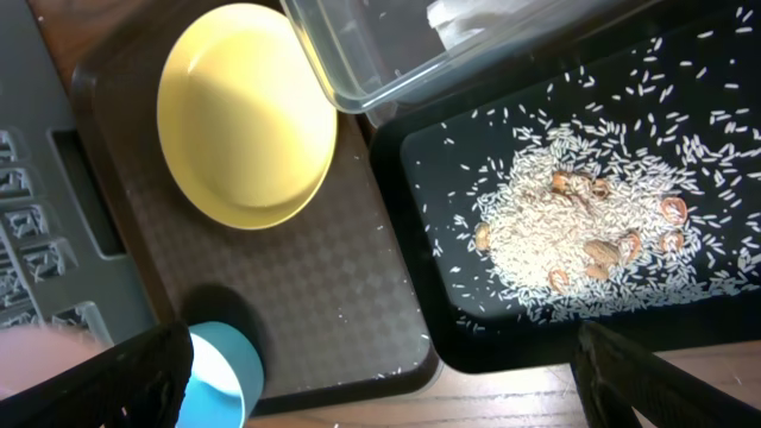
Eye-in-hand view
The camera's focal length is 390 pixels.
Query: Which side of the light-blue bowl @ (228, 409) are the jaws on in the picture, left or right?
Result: Right.
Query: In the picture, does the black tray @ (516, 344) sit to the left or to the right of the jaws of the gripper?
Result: Right.
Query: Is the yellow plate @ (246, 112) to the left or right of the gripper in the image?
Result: Left.
